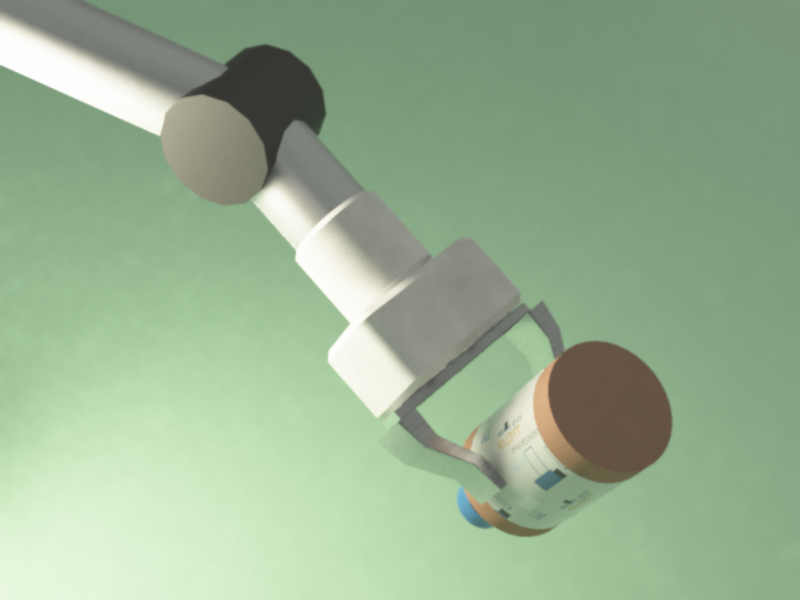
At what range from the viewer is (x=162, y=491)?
3.284 feet

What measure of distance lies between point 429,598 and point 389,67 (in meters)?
0.79

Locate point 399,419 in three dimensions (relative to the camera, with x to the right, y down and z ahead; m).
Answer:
(0.000, 0.058, 0.657)

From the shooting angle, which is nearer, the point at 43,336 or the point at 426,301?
the point at 426,301

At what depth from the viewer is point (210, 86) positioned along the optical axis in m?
0.68

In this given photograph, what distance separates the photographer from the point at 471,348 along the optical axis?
691 millimetres

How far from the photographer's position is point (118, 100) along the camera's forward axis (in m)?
0.69

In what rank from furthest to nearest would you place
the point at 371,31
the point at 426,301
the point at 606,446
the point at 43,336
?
the point at 371,31, the point at 43,336, the point at 426,301, the point at 606,446

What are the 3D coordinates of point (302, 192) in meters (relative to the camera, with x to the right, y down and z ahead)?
(-0.049, -0.054, 0.682)

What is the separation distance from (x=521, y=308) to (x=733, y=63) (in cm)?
108.0

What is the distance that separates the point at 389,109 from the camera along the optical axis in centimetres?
149.8

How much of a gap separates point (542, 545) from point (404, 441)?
37.8 centimetres

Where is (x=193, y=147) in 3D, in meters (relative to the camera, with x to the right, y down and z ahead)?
(-0.105, -0.078, 0.689)

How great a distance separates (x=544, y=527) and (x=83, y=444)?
46.9 cm

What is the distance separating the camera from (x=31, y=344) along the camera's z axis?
3.661 ft

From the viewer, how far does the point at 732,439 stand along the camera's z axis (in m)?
1.12

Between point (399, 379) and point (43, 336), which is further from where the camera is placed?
point (43, 336)

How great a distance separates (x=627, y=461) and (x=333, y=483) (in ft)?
1.45

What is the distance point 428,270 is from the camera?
0.68m

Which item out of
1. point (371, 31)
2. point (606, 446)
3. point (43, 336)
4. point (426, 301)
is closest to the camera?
point (606, 446)

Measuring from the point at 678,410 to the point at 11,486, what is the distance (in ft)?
1.78

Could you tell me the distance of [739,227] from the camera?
1.38 metres

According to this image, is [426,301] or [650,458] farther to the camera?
[426,301]
